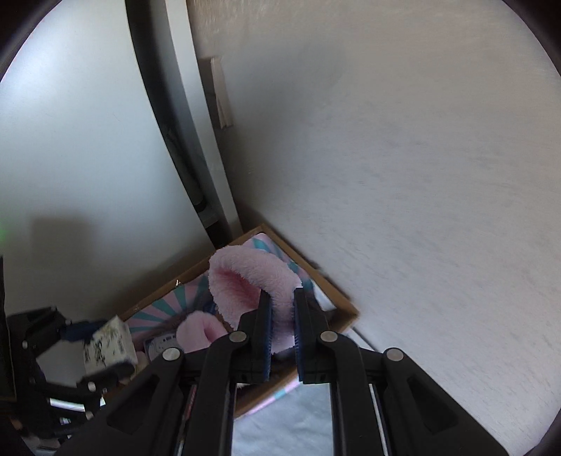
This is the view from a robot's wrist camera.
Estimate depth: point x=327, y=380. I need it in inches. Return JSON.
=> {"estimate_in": 2.4}
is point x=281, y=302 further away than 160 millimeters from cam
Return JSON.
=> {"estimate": false}
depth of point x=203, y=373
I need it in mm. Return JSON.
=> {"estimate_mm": 51}
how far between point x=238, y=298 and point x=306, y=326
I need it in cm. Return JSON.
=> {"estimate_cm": 6.2}
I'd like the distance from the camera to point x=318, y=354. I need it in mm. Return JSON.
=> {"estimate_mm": 66}
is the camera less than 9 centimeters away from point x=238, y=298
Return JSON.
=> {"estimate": false}
